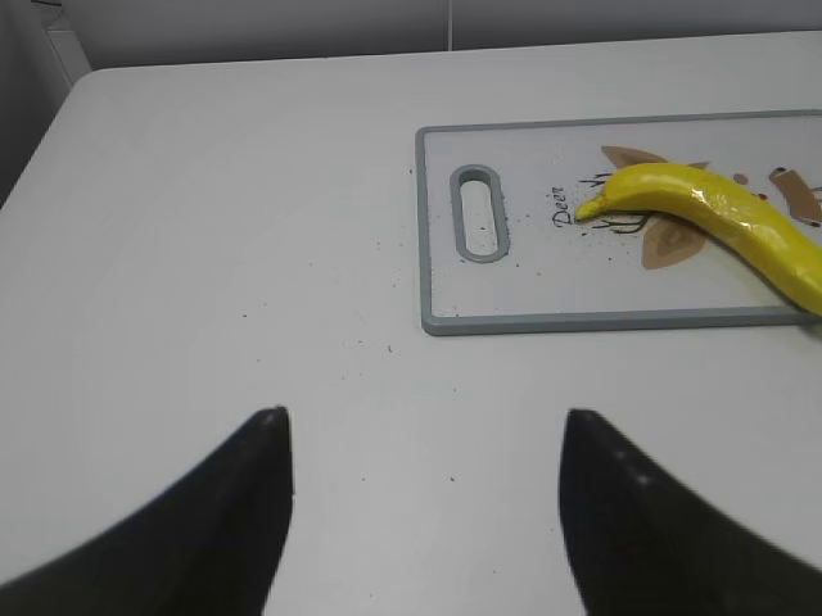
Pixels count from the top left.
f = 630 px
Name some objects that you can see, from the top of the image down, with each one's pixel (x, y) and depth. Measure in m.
yellow banana: [745, 222]; 0.435 m
white cutting board: [556, 273]; 0.446 m

